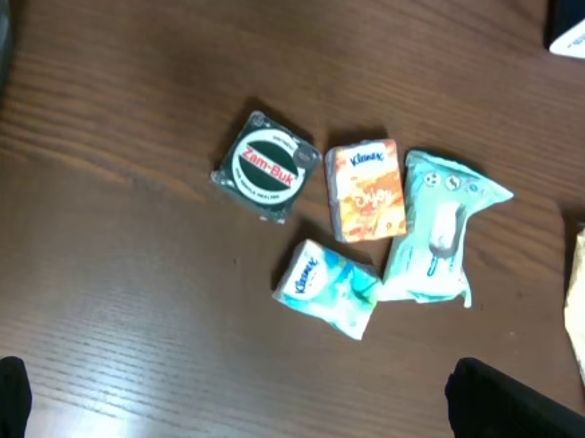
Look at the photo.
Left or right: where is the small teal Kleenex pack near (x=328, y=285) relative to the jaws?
Right
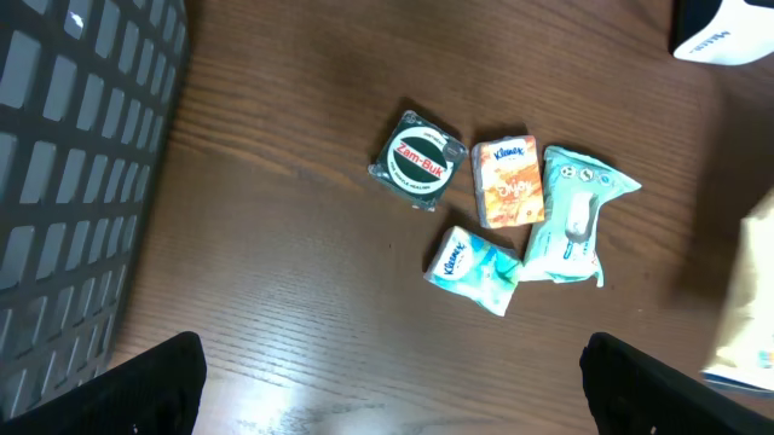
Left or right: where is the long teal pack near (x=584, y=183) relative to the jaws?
Right
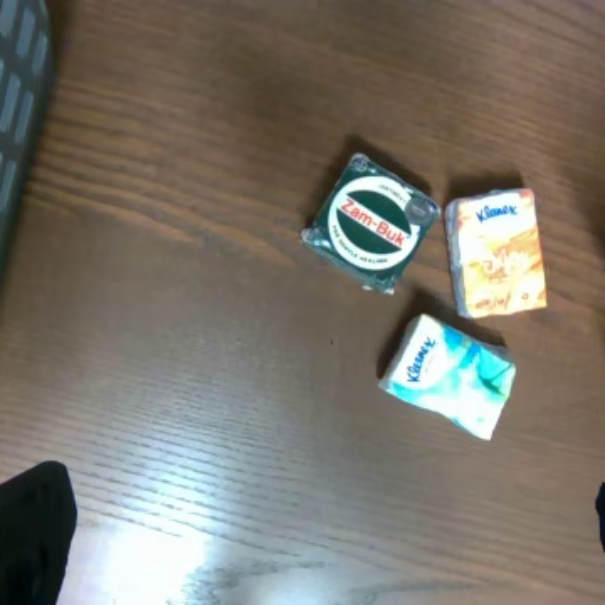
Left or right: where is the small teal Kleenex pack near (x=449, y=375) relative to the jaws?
Right
